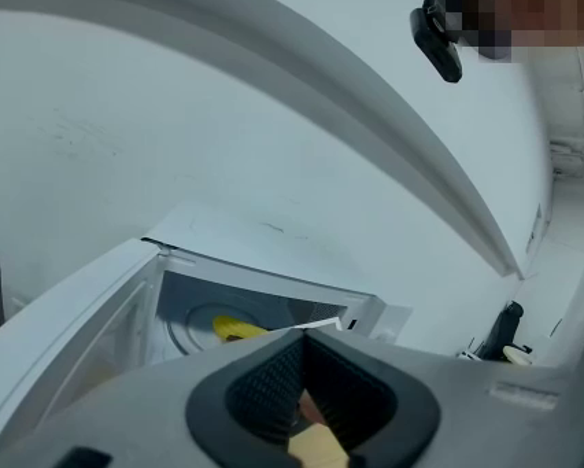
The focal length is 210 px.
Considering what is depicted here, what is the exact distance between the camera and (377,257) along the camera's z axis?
84.3cm

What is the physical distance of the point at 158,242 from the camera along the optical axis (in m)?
0.201

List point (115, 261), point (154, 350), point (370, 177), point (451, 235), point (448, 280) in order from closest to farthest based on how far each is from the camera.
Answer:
point (115, 261), point (154, 350), point (370, 177), point (451, 235), point (448, 280)

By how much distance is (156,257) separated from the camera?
7.52 inches

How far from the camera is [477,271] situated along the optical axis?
1321 millimetres

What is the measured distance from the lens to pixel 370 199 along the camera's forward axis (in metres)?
0.753

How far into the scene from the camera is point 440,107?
1.834 ft

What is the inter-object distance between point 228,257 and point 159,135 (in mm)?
461

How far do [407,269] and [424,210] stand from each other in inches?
11.88

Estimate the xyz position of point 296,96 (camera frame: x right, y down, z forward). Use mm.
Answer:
(13, -421, 565)

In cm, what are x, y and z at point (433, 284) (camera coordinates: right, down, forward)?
(85.1, 31.0, 107.9)

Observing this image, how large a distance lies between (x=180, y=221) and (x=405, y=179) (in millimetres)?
842

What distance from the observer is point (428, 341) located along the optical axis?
128.0 cm

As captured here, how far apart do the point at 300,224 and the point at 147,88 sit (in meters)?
0.608

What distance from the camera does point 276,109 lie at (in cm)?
55.7

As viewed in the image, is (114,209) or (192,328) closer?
(192,328)

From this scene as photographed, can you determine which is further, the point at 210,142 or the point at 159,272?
the point at 210,142

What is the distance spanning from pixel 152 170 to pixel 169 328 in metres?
0.405

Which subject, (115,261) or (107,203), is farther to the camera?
(107,203)

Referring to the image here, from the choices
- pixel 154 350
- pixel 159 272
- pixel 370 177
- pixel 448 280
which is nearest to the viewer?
pixel 159 272

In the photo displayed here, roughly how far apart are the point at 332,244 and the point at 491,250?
168.3cm

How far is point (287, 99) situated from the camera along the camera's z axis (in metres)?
0.559

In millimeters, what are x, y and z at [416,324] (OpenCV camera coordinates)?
(780, 578, 1130)
